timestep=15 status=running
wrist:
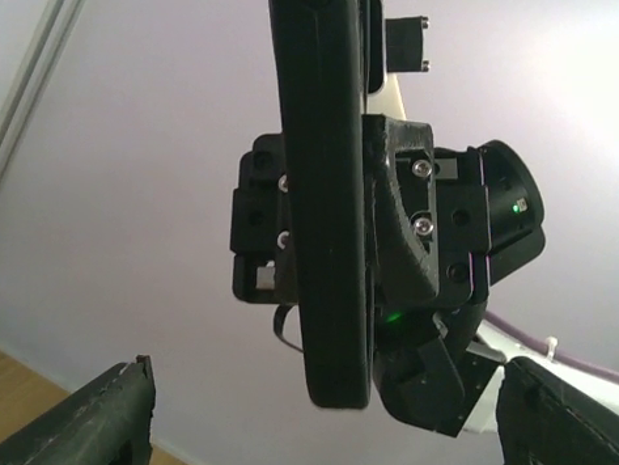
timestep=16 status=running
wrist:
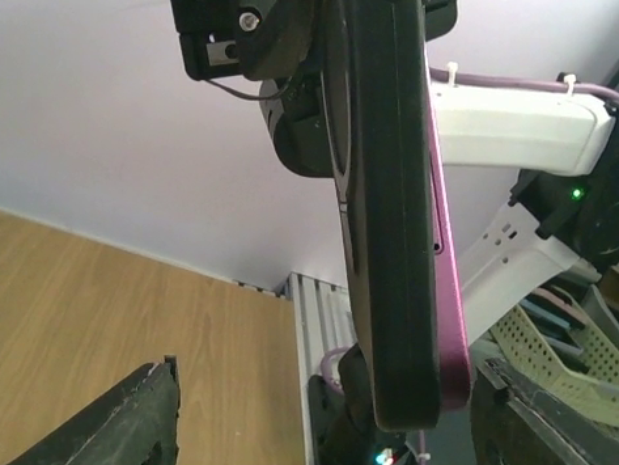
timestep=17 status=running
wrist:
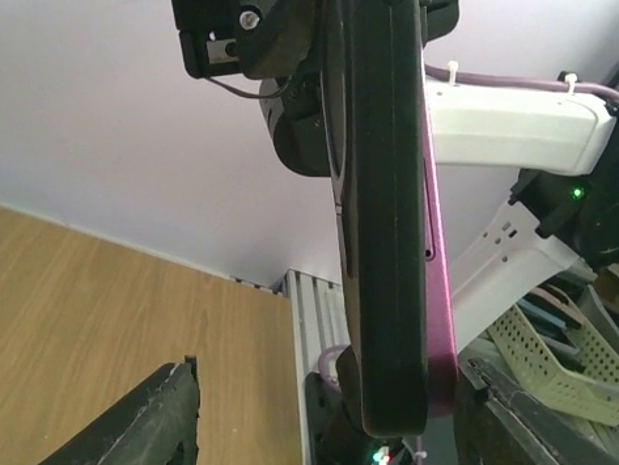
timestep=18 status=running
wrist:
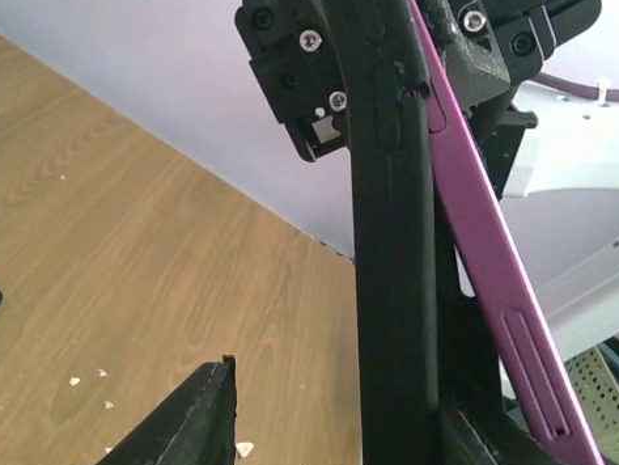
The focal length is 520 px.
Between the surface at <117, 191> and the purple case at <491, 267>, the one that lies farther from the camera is the surface at <117, 191>.
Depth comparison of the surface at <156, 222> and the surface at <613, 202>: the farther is the surface at <613, 202>.
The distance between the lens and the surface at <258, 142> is 0.72 m.
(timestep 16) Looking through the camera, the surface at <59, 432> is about 0.07 m away.
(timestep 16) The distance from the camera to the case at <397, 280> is 0.09 m.
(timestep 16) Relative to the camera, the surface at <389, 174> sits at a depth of 0.09 m.
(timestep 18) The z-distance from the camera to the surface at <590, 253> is 0.76 m.
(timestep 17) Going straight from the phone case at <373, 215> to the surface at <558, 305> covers 0.97 m.
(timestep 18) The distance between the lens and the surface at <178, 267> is 0.54 m.
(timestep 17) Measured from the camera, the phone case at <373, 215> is 0.09 m away.
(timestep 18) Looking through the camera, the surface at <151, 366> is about 0.45 m away.
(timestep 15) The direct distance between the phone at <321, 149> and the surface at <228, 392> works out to 0.75 m.
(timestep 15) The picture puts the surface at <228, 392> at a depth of 0.77 m.
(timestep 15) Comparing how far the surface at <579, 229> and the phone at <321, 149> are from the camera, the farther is the surface at <579, 229>.
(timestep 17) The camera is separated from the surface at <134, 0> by 0.59 m.
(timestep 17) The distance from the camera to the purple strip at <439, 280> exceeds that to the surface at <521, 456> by 0.03 m.
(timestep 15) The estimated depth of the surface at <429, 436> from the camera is 0.75 m.
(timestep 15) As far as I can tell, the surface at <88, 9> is 0.69 m from the camera.
